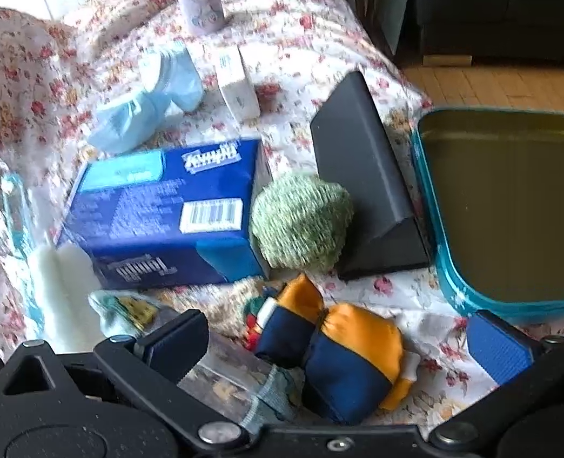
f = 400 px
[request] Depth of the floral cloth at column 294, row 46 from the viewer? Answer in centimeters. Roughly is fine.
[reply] about 46 centimetres
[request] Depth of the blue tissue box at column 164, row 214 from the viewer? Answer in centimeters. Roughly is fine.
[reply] about 26 centimetres
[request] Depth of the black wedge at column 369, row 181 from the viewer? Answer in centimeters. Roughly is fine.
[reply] about 26 centimetres
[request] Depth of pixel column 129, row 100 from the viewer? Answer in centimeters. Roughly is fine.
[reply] about 36 centimetres
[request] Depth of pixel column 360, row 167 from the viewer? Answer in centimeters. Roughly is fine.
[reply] about 27 centimetres
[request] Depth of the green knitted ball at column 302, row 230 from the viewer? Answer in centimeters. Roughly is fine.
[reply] about 23 centimetres
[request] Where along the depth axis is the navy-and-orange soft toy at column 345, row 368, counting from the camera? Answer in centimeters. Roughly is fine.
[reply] about 19 centimetres
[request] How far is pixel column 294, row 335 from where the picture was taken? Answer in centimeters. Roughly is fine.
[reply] about 20 centimetres
